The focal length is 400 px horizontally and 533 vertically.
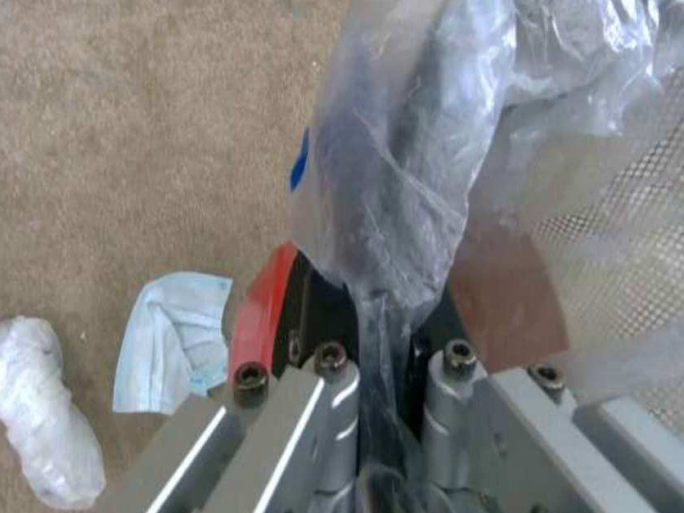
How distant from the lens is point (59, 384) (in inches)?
13.02

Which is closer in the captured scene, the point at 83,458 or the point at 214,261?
the point at 83,458

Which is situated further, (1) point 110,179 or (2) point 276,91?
(2) point 276,91

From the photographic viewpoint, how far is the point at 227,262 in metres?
0.435

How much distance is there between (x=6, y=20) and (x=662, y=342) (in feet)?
1.859

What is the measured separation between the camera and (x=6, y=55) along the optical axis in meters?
0.387

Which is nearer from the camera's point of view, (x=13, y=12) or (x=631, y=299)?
(x=631, y=299)

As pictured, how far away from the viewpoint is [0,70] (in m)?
0.383

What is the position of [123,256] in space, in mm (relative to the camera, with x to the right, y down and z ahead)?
(-222, 0, 398)

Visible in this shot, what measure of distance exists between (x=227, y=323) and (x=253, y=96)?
0.664 feet

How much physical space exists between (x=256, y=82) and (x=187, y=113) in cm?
8.6

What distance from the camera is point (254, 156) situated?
18.26 inches

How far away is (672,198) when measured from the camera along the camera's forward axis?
7.30 inches

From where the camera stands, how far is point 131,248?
403 mm

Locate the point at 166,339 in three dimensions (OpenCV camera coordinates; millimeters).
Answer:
(-169, 59, 378)

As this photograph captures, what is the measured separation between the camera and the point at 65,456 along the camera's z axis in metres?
0.316

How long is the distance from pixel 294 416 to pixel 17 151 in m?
0.443
